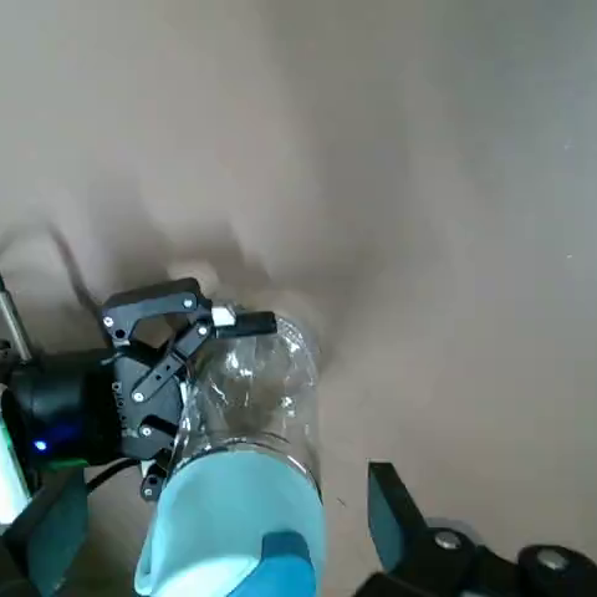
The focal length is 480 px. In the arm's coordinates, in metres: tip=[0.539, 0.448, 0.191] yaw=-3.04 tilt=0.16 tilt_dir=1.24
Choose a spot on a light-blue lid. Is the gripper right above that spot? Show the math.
Light-blue lid: at (231, 530)
Spot straight below the gripper: (259, 332)
Gap right in the image ≈ 0.001 m
Gap up in the image ≈ -0.015 m
Image right, in the arm's axes = (cos(yaw), sin(yaw)) = (cos(-3.04), sin(-3.04)) = (-0.995, -0.101)
Image up, in the arm's axes = (-sin(yaw), cos(yaw)) = (0.101, -0.995)
Move = gap right × image right + gap up × image up = 0.001 × (-0.995, -0.101) + (-0.015) × (0.101, -0.995) = (-0.003, 0.015) m
Target = tip + move = (0.539, 0.448) + (-0.003, 0.015) = (0.536, 0.463) m
Length of the move = √((-0.003)² + 0.015²) = 0.015 m
Lined up (within 0.02 m)? 0.015 < 0.02, so yes
